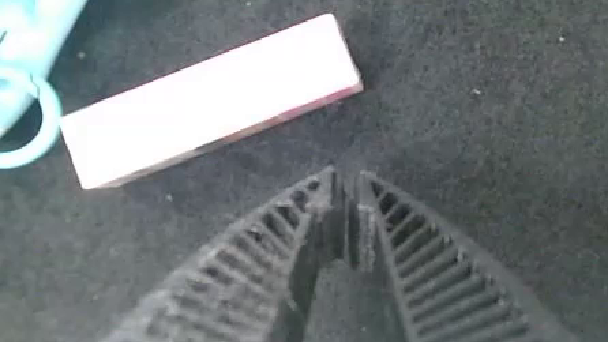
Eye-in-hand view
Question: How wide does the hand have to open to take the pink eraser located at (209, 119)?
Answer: Best guess: 2.0 cm.

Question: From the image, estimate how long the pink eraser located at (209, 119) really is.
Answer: around 6.9 cm

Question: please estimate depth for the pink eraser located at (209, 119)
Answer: It's about 14.4 cm away.

